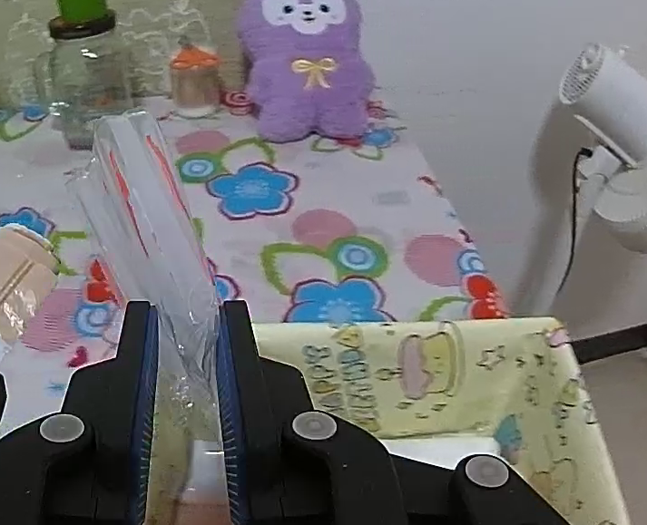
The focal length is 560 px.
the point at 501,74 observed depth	0.743 m
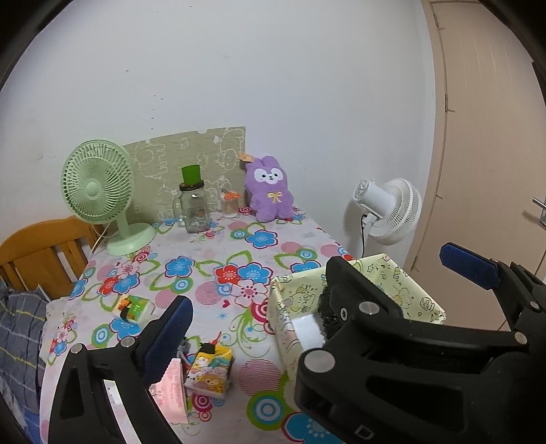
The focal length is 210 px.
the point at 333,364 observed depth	0.047 m
